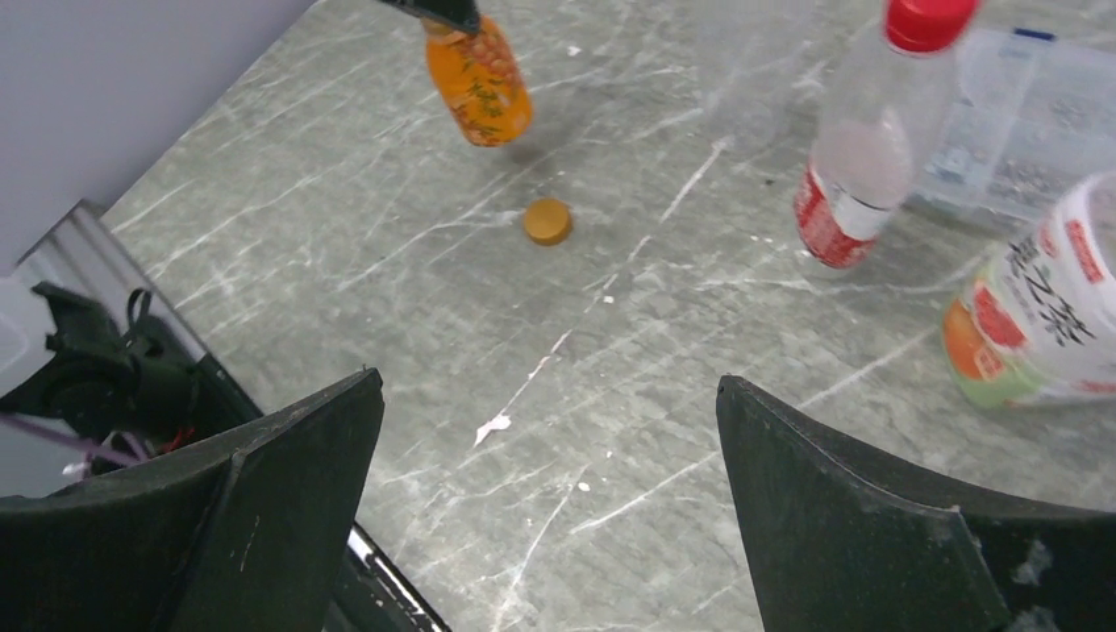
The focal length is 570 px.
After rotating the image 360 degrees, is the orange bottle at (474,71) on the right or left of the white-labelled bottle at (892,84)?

left

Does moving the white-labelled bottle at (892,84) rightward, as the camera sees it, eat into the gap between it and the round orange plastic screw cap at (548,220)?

no

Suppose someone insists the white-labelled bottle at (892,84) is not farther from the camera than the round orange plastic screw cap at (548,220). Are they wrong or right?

right

